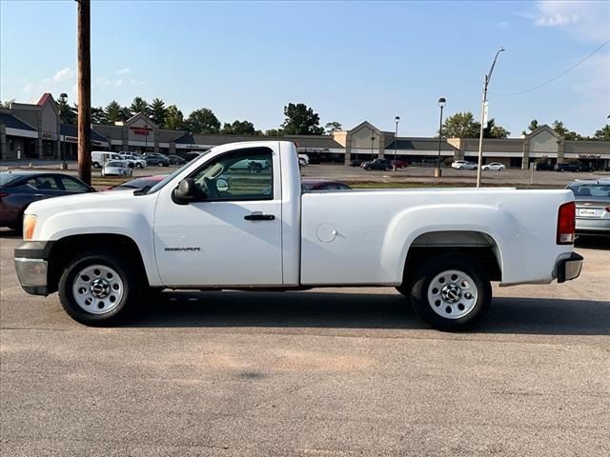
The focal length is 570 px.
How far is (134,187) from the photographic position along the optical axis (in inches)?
524

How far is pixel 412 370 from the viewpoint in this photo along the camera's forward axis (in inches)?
192

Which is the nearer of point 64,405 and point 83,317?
point 64,405

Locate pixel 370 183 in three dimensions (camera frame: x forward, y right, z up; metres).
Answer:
(41.94, 4.80, 3.33)

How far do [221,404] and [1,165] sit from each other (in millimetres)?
64366

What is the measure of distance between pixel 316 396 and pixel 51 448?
6.10ft

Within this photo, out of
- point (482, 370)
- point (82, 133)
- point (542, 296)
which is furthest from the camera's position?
point (82, 133)

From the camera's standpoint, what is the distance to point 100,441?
12.0ft

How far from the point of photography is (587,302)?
7609 millimetres

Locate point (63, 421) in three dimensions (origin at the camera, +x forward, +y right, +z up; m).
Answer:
(3.93, -1.67, -1.33)

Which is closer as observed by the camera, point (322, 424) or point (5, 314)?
point (322, 424)

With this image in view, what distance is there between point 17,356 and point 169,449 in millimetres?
2535

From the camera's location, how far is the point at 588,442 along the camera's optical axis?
3619 mm

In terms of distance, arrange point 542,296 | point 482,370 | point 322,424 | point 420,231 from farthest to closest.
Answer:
point 542,296, point 420,231, point 482,370, point 322,424

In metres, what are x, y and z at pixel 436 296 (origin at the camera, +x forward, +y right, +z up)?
(6.00, 1.38, -0.72)

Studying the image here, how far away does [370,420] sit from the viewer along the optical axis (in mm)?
3928

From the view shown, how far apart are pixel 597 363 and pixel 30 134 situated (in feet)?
282

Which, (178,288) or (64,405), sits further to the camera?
(178,288)

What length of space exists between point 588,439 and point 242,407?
2.33 m

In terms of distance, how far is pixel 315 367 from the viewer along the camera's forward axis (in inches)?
196

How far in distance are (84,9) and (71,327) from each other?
11406 mm

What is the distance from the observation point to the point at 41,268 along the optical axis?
239 inches

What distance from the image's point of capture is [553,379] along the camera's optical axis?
472cm
